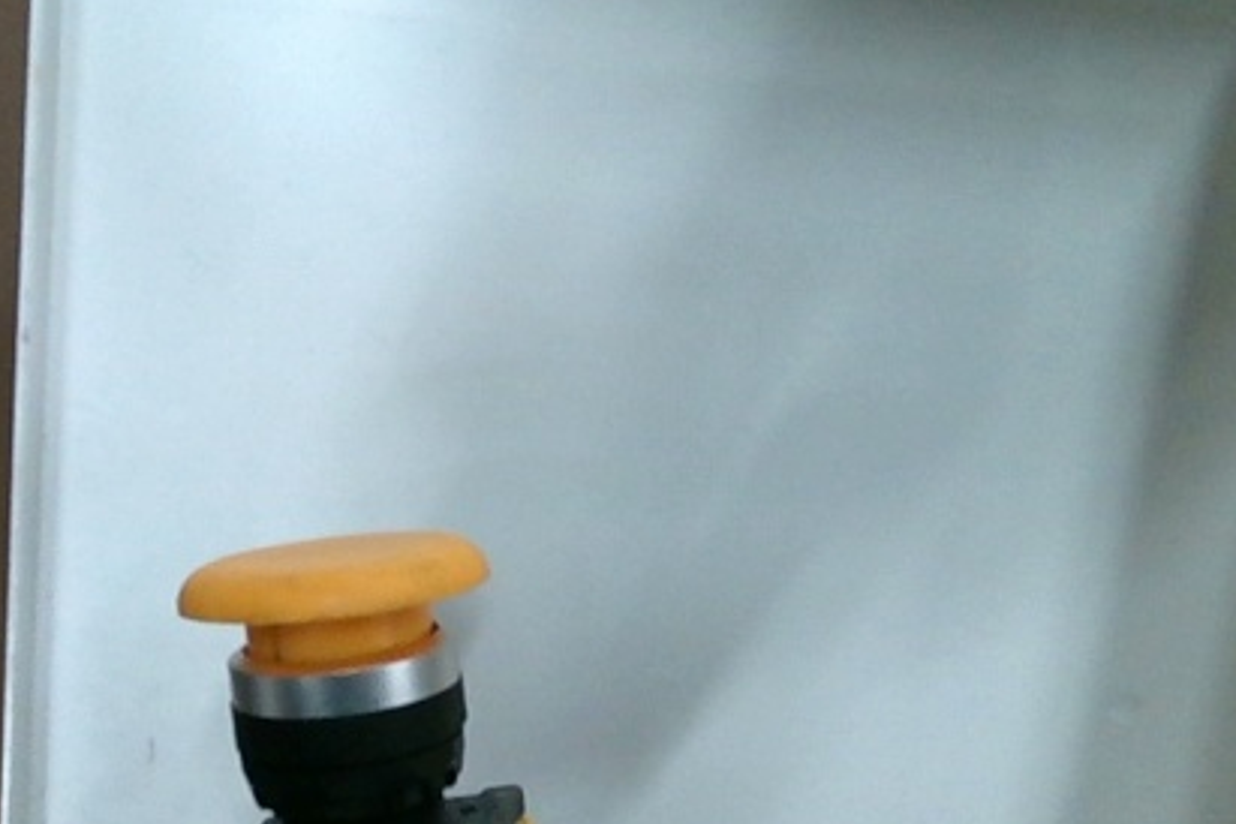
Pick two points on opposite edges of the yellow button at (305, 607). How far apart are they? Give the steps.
Real span ~ 3.4 cm
Endpoints: (205, 622), (479, 583)
Span in pixels = sqrt((479 - 205)**2 + (622 - 583)**2) = 277 px
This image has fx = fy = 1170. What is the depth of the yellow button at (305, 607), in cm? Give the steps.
Distance from the camera = focal length * real span / span in pixels = 1170 * 3.4 / 277 = 14.4 cm
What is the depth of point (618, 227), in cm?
20.9
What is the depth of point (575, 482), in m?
0.22
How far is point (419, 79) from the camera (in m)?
0.20
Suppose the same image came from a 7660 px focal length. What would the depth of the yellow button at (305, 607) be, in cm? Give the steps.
Distance from the camera = focal length * real span / span in pixels = 7660 * 3.4 / 277 = 94.0 cm
